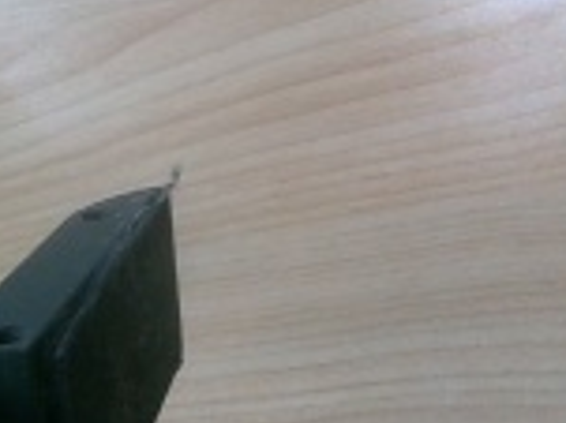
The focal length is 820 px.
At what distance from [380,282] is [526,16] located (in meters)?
0.071

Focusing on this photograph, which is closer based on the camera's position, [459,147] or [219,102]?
[459,147]

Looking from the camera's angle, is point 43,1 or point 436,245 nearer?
point 436,245

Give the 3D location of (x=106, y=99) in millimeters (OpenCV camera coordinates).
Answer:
(-41, -27, 200)

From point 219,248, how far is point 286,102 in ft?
0.126

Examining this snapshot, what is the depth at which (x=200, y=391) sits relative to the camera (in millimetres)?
141

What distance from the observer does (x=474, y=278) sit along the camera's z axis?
0.135 meters

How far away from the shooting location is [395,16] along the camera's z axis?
18.4 centimetres

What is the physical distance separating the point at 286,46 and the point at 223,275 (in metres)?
0.062

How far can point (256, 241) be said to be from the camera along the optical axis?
156mm

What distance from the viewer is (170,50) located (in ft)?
0.669

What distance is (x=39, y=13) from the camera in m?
0.236

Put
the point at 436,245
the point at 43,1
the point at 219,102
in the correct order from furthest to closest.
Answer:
the point at 43,1 > the point at 219,102 > the point at 436,245

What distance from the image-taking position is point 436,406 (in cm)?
12.4

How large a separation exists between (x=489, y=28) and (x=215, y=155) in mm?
65

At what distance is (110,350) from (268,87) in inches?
4.27

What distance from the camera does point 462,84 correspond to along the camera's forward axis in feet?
0.535

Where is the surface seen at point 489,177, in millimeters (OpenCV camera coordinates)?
(38, -6, 146)

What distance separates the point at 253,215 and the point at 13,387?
3.63 inches

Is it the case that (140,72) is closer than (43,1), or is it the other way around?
(140,72)

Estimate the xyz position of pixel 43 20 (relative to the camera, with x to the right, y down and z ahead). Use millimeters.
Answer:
(-65, -53, 233)

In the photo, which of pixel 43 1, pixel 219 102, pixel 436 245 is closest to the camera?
pixel 436 245

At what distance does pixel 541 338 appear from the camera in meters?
0.124
